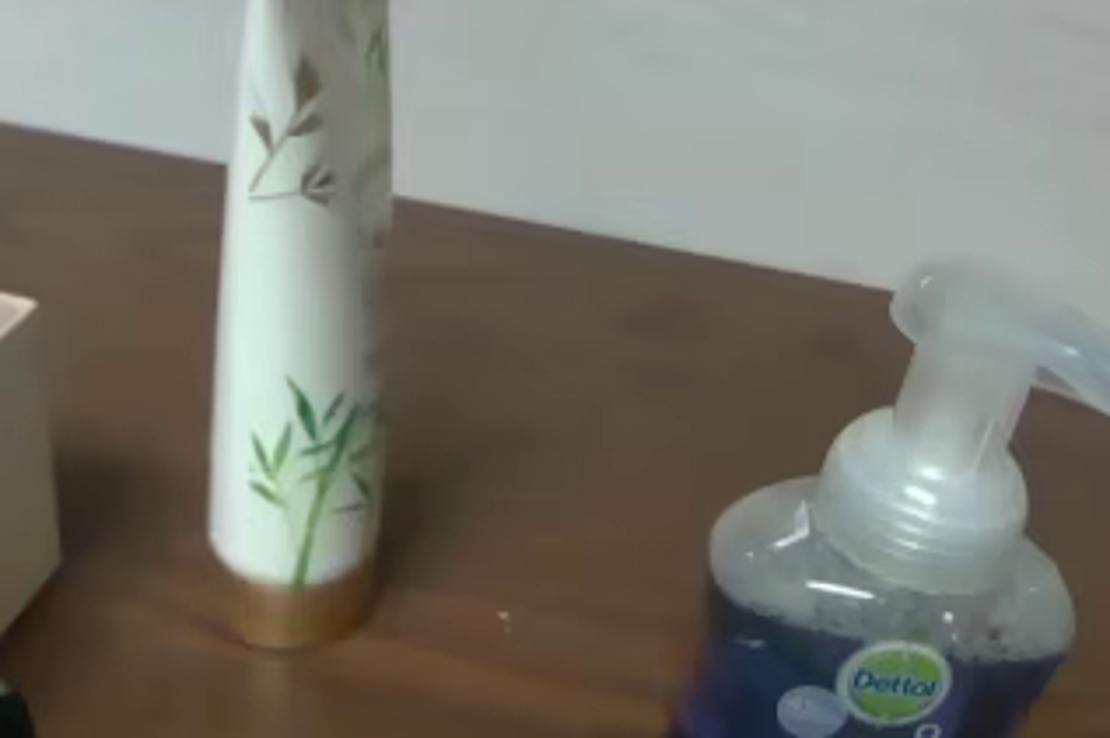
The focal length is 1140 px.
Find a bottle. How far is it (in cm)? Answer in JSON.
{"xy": [887, 603], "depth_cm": 23.2}
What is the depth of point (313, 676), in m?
0.323
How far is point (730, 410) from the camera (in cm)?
48.2
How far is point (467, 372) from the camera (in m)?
0.477
